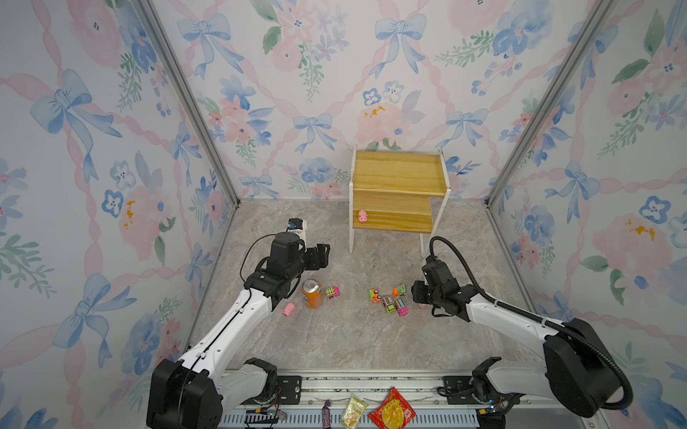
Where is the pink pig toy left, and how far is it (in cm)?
(290, 307), 89.1 cm
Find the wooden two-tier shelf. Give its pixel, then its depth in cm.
(407, 192), 79.7 cm
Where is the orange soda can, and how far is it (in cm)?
(311, 292), 83.5 cm
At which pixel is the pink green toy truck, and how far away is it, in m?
(331, 292), 0.917 m
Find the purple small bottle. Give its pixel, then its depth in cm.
(327, 402), 73.5 cm
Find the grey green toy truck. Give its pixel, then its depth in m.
(390, 304), 0.888 m
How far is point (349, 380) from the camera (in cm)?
78.7
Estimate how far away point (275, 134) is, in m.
1.015
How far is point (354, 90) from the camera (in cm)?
89.9
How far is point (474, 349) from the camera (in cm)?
83.2
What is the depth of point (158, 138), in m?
0.769
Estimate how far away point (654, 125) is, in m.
0.595
